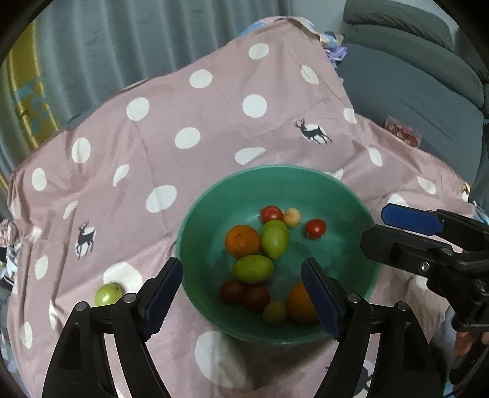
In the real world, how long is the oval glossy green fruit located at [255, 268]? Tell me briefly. Looks like 47 millimetres.
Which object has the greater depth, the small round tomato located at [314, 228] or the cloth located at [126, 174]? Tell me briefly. I think the cloth.
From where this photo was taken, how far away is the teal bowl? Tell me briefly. Around 251 millimetres.
